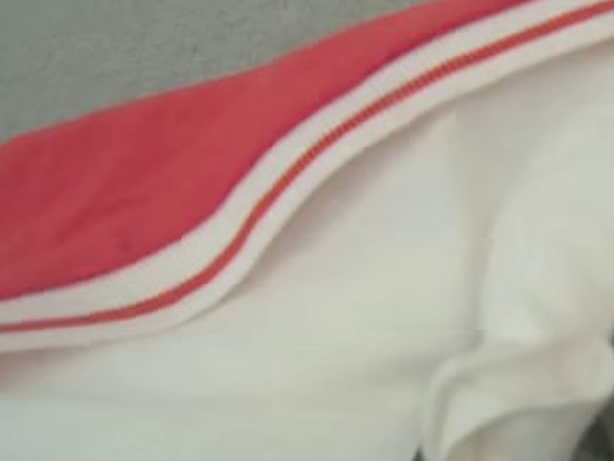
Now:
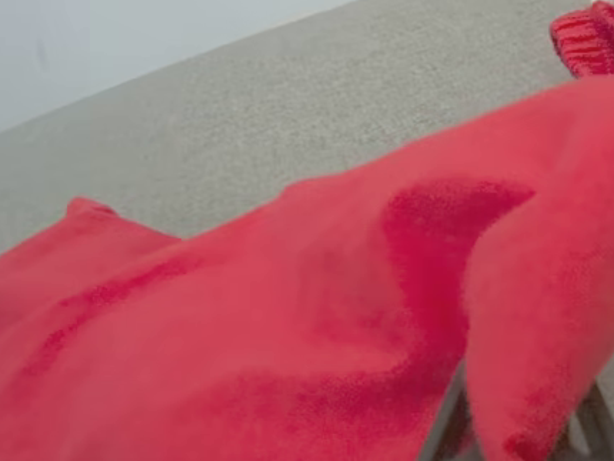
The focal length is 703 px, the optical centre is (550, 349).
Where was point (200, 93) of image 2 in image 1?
out of view
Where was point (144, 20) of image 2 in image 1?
out of view
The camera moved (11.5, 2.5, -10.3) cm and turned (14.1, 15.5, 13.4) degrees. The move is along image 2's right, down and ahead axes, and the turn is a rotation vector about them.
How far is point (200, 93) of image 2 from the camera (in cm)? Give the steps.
Same point in image 1: out of view, so can't triangulate
Depth ≈ 32.7 cm
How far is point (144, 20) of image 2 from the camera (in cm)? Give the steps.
Same point in image 1: out of view, so can't triangulate
Depth ≈ 53.4 cm
